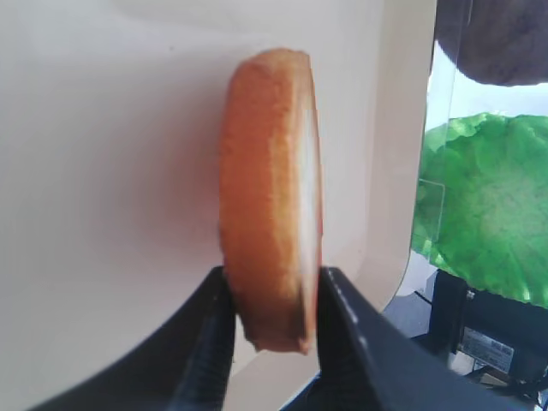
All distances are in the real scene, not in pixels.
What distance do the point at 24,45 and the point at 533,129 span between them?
240 mm

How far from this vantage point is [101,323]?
0.141m

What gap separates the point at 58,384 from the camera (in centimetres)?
13.6

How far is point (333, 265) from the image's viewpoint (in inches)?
9.61

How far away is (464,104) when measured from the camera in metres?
0.301

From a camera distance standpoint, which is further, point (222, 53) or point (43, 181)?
point (222, 53)

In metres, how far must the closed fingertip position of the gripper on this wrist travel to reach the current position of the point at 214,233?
0.052

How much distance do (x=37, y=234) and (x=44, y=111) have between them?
0.034m

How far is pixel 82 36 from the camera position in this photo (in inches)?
4.40

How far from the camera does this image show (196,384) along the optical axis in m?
0.067

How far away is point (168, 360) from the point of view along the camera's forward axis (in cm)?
7.2

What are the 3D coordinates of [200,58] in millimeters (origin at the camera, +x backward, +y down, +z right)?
(-138, -42, -24)

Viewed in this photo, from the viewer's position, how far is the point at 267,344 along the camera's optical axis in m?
0.099

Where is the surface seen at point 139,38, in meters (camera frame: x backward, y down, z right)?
(-0.122, -0.043, -0.039)

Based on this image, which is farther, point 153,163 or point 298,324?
point 153,163

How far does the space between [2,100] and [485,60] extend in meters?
0.207

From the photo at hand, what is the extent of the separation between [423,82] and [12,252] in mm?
189

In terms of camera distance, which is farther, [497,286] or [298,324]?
[497,286]

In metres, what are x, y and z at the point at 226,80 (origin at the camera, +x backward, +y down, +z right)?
(-0.148, -0.037, -0.017)

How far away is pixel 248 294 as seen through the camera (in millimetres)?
92

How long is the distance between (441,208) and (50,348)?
8.48 inches

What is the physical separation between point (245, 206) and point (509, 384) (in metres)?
0.500

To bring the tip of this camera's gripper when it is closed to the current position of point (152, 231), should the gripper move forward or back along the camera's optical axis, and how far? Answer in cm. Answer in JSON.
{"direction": "forward", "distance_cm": 2.4}

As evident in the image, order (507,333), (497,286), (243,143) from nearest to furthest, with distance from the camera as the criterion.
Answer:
(243,143) < (497,286) < (507,333)

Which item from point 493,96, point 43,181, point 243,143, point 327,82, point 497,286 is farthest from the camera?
point 493,96

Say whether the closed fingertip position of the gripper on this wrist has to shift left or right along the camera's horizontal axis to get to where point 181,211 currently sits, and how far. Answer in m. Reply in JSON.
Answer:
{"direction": "left", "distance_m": 0.035}

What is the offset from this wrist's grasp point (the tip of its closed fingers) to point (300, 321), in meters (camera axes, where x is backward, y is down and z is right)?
(0.027, 0.002, 0.005)
